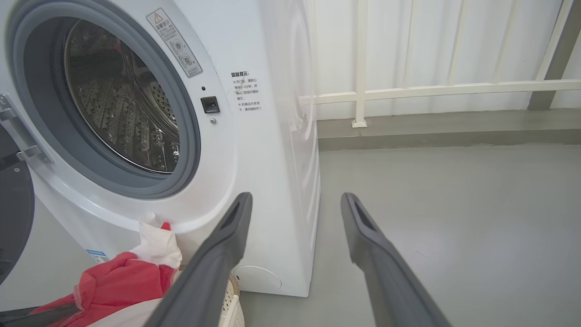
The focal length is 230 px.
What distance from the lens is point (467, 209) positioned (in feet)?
2.117

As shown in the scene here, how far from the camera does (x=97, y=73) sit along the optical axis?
18.95 inches

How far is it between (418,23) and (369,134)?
0.484 meters

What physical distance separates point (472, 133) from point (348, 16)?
0.701 m

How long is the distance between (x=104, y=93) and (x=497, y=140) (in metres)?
1.352

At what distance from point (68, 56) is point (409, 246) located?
839 mm

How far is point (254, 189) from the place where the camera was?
0.333 metres

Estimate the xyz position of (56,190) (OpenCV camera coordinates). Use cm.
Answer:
(-47.5, 5.6, 42.9)

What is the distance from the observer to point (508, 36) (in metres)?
0.835

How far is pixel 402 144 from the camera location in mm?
998

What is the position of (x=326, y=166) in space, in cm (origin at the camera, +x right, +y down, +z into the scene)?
(15.0, 1.1, 95.4)

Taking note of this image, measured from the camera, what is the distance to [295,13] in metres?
0.358

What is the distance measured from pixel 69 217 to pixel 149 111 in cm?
33.3

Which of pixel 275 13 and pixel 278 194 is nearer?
pixel 275 13

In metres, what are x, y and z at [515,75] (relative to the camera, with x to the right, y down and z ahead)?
(0.964, -0.376, 0.919)

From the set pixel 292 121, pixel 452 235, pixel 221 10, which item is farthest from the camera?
pixel 452 235

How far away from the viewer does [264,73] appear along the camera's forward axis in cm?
24.2

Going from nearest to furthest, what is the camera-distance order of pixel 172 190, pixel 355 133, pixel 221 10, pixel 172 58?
1. pixel 221 10
2. pixel 172 58
3. pixel 172 190
4. pixel 355 133

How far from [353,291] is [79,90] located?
0.712 metres

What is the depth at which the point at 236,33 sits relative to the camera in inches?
8.91

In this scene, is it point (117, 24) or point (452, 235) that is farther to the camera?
point (452, 235)

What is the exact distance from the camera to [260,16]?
216 millimetres
